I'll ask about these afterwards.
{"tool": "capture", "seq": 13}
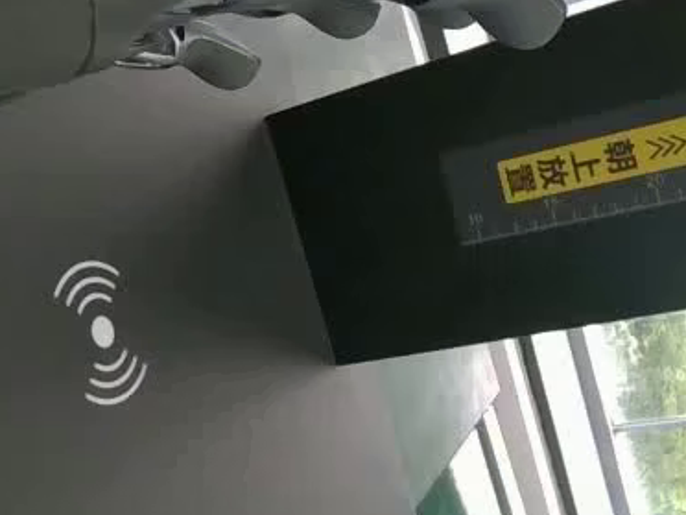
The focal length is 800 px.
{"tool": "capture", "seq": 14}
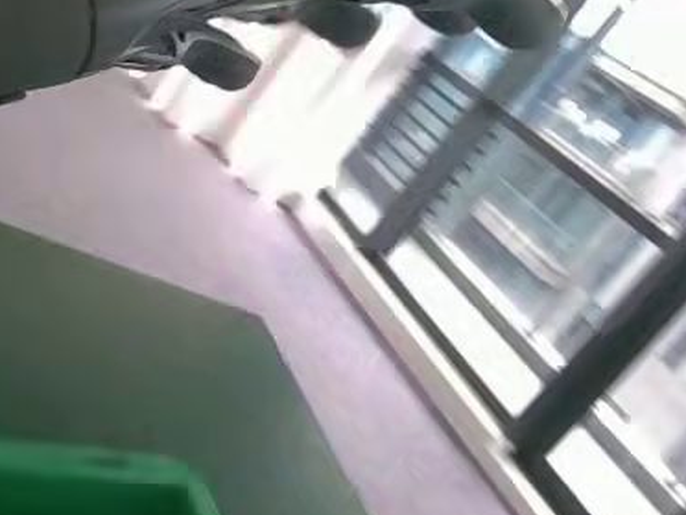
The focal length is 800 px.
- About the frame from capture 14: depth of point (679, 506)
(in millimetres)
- 2235mm
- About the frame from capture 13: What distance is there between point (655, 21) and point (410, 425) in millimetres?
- 339mm
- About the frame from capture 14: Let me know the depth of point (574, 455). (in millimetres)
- 2409mm
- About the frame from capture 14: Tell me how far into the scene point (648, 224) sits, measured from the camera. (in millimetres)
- 2432mm
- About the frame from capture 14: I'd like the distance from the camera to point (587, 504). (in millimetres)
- 2357mm
